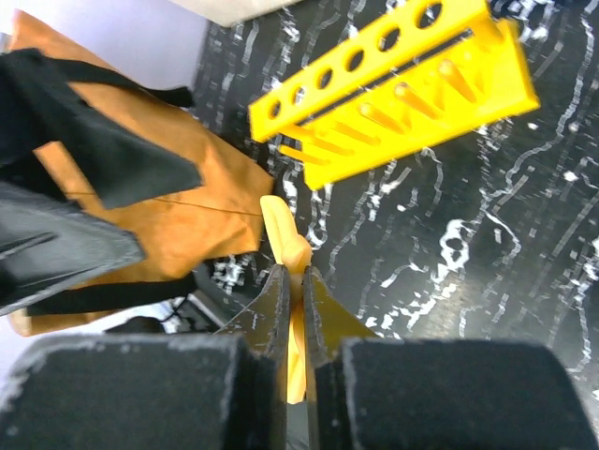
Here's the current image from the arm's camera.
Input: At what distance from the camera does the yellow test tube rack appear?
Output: approximately 336 mm
